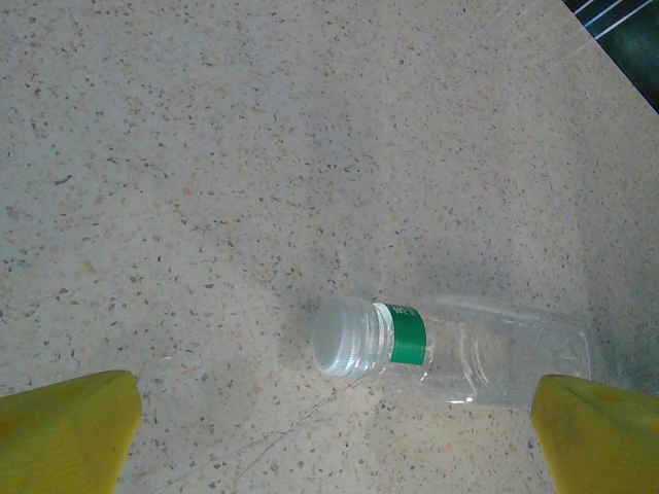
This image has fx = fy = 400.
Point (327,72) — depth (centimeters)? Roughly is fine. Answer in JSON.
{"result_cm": 27}
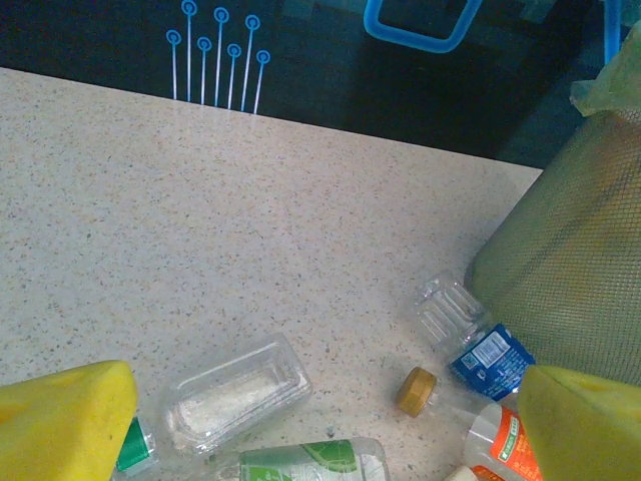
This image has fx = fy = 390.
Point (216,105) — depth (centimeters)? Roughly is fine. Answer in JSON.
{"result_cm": 55}
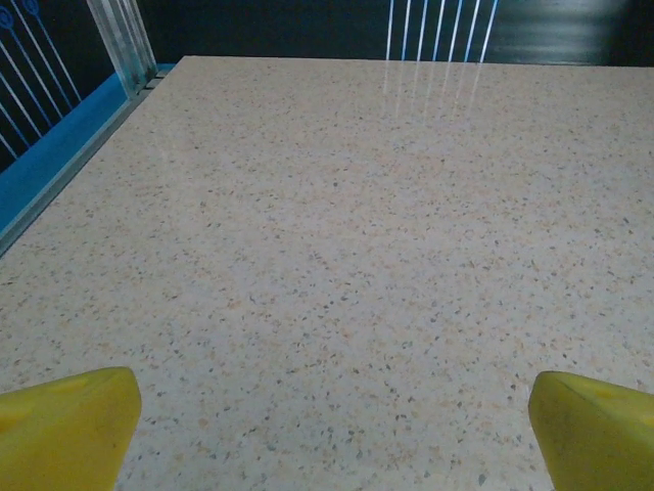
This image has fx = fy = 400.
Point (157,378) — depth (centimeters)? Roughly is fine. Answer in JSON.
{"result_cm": 21}
